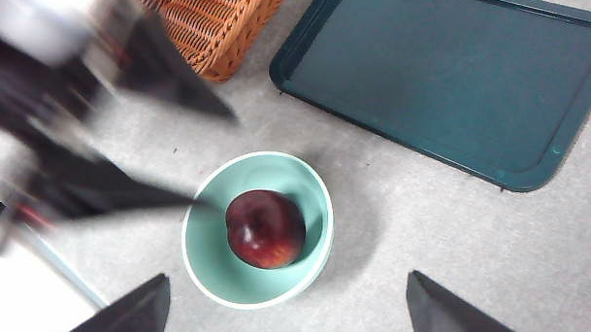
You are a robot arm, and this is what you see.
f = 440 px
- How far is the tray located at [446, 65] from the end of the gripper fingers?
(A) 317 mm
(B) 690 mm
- A
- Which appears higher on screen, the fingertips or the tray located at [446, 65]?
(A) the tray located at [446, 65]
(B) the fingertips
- A
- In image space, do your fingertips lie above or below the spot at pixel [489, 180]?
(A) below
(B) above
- A
